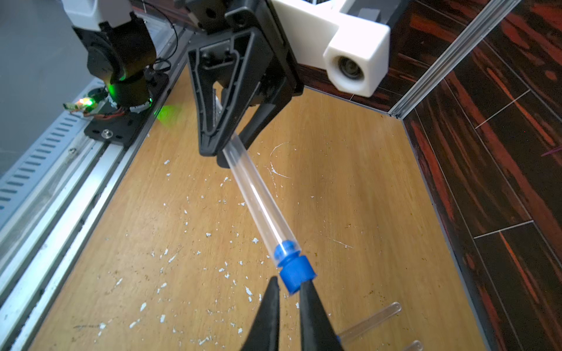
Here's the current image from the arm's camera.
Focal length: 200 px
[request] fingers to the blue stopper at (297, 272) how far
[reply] 0.8 centimetres
